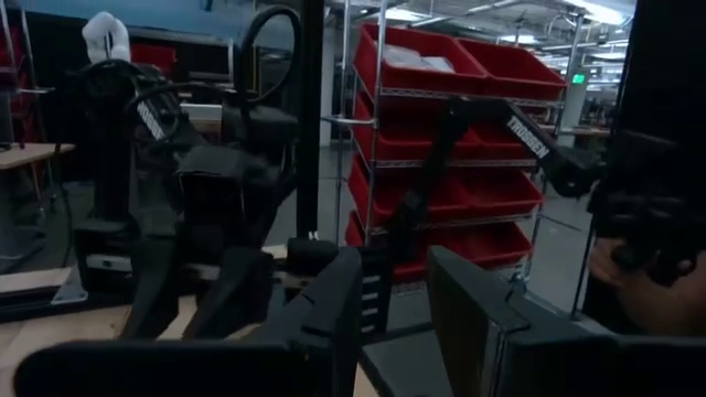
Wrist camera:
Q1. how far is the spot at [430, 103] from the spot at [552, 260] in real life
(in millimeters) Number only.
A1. 1886

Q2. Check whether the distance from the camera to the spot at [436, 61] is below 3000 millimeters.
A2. Yes.

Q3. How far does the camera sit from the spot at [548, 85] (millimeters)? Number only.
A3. 1812

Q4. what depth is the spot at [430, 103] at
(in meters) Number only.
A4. 1.682

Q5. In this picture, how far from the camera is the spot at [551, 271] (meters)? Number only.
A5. 2.609

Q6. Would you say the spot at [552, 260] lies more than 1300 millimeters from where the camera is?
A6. Yes.

